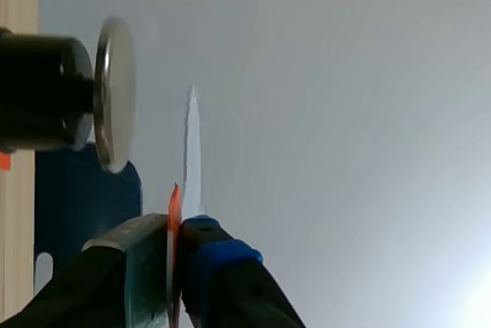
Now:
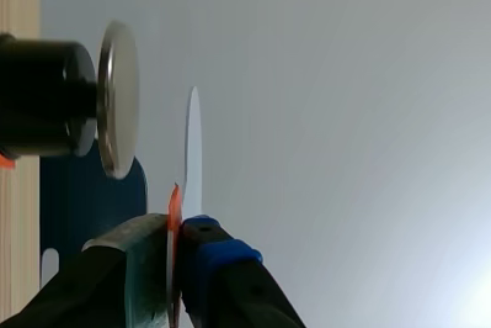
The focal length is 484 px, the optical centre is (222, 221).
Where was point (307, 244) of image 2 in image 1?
[301, 251]
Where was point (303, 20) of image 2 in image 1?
[299, 27]
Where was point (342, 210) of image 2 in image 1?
[337, 217]
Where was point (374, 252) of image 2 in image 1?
[368, 259]
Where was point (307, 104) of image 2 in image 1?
[302, 111]
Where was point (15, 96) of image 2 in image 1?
[12, 90]
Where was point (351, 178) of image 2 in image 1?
[345, 185]
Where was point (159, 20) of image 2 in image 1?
[156, 26]
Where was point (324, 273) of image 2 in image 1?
[318, 279]
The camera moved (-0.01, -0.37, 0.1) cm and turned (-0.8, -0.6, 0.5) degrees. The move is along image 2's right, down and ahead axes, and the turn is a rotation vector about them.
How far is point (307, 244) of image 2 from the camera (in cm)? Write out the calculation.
In image 1: (301, 251)
Lens distortion: small
Corrected for the turn = (301, 251) rotated by (0.8, 0.6, -0.5) degrees = (306, 244)
Disparity in x = 306 - 307 = -1 px, too small to triangulate
Estimated depth ~ 145.2 cm
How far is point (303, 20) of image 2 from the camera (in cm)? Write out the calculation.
In image 1: (299, 27)
Lens distortion: small
Corrected for the turn = (299, 27) rotated by (0.8, 0.6, -0.5) degrees = (303, 18)
Disparity in y = 18 - 20 = -2 px, too small to triangulate
Estimated depth ~ 103.0 cm
